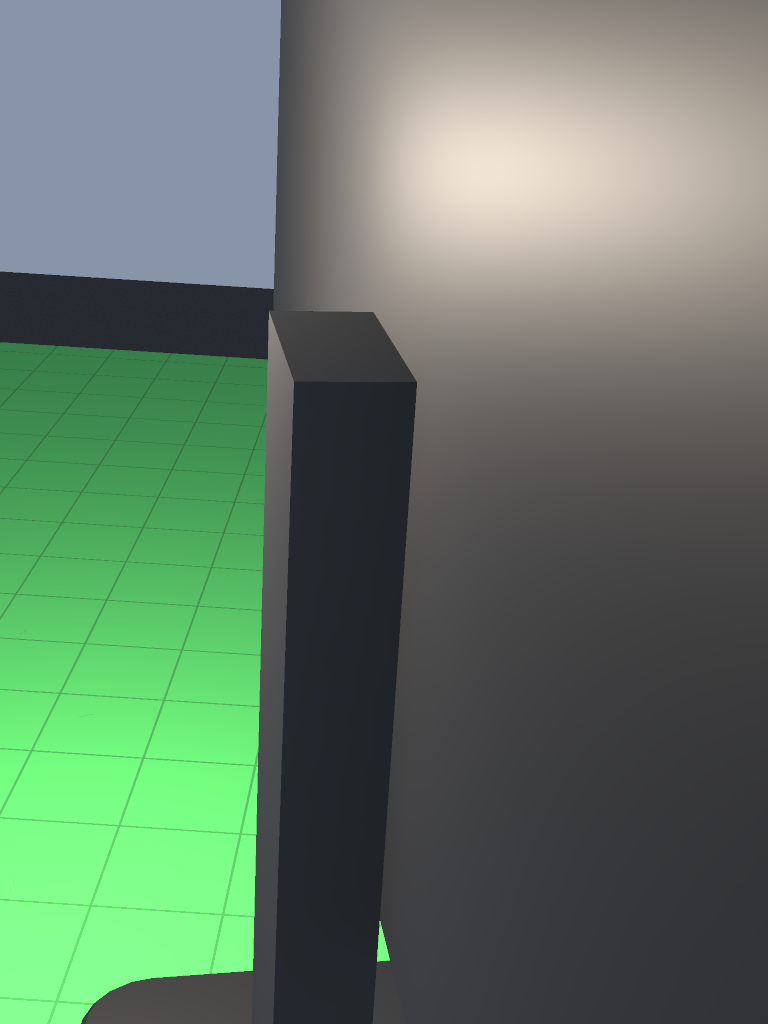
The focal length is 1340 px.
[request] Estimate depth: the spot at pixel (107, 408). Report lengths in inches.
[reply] 43.2 inches
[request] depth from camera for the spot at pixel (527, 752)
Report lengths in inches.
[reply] 7.9 inches
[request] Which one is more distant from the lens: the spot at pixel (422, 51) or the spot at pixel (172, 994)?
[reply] the spot at pixel (172, 994)
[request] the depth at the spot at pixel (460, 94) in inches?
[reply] 9.4 inches
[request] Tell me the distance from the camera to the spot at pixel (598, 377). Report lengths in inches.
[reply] 6.6 inches
